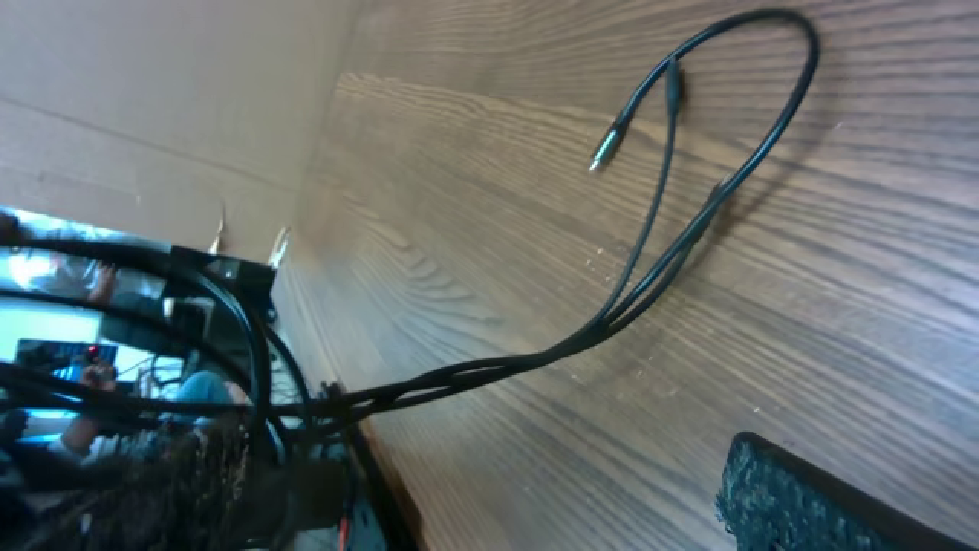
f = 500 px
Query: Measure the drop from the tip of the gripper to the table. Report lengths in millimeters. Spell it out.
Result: One hundred seventy-nine millimetres.
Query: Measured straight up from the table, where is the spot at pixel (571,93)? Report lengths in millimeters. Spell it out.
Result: Zero millimetres.
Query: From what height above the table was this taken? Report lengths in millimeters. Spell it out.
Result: Two hundred forty-two millimetres.
